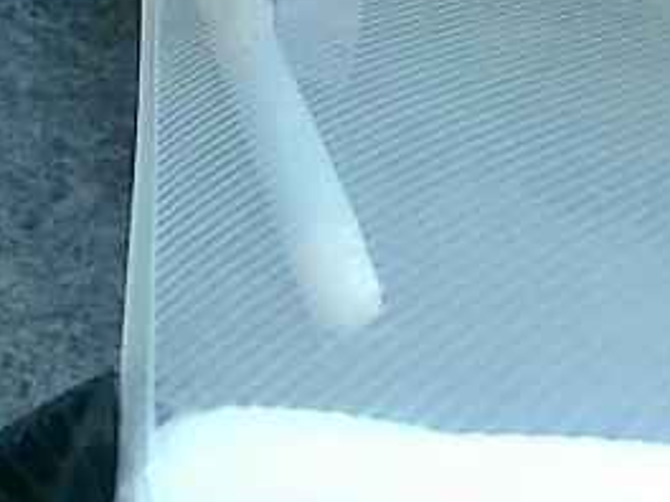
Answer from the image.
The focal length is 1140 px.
(1) Could you estimate how far the pouch at (x=562, y=196) is from the camera?
Solution: 9.9 inches.
(2) Range to pixel (x=430, y=64)?
Solution: 10.3 inches.
(3) Measure pixel (x=379, y=97) to the pouch at (x=562, y=196), straight line.
Solution: 1.7 inches.
(4) Work out how far pixel (x=557, y=138) is from the camera's viewpoint.
Solution: 10.2 inches.
(5) Work out how far pixel (x=242, y=6) is from the camera's viewpoint.
Solution: 9.7 inches.
(6) Report the depth value at pixel (x=123, y=171).
Solution: 10.3 inches.
(7) Need depth of pixel (x=379, y=97) from the camera.
Solution: 9.9 inches.
